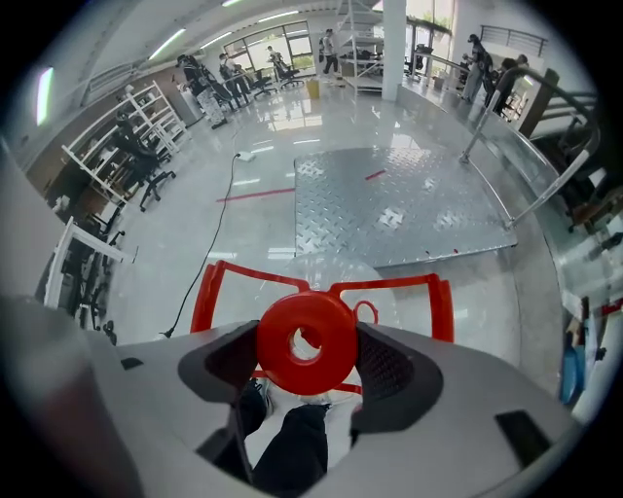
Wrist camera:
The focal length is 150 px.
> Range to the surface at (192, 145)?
177.7 centimetres.
